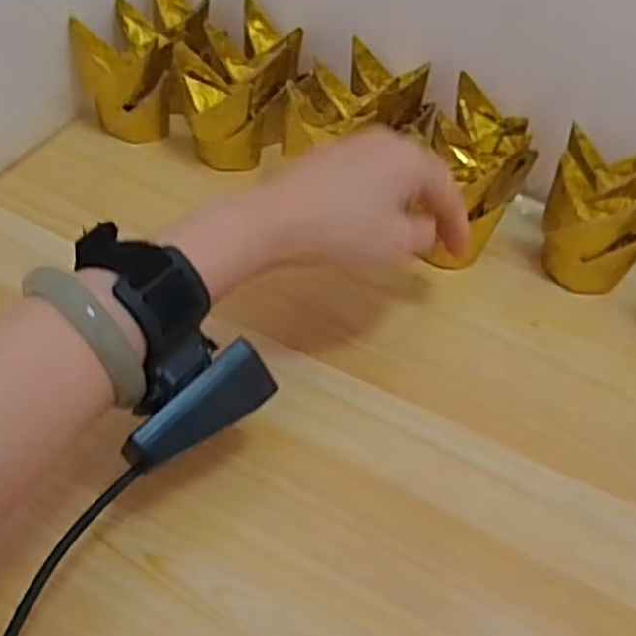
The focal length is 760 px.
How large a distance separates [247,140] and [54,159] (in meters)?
0.131

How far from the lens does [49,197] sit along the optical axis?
492 millimetres

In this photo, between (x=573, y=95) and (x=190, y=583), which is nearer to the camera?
(x=190, y=583)

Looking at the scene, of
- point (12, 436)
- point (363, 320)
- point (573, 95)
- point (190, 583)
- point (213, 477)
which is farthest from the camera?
point (573, 95)

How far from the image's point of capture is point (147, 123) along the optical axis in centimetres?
53.9

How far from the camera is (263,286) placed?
445 mm

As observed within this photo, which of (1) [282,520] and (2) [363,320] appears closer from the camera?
(1) [282,520]

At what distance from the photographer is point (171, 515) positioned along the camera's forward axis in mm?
347

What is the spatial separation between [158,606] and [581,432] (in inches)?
9.23

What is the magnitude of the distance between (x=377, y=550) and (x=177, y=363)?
0.416 ft

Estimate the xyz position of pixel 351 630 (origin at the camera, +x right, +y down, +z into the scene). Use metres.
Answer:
(0.015, 0.136, 0.318)

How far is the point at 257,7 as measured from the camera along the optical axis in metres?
0.549

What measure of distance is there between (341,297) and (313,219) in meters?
0.100

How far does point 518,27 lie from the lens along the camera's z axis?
54.8cm

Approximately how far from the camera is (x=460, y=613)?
327 millimetres

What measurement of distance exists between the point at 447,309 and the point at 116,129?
0.262 metres

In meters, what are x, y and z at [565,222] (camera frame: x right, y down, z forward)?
(0.142, -0.053, 0.456)

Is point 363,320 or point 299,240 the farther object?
point 363,320

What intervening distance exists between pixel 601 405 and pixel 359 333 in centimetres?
13.7

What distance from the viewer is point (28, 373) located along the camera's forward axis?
0.260 meters

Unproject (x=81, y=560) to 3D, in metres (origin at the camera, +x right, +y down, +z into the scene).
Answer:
(-0.106, 0.109, 0.326)

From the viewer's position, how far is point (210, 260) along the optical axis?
0.332 metres

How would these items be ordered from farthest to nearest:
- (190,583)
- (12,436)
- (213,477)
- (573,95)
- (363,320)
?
(573,95), (363,320), (213,477), (190,583), (12,436)
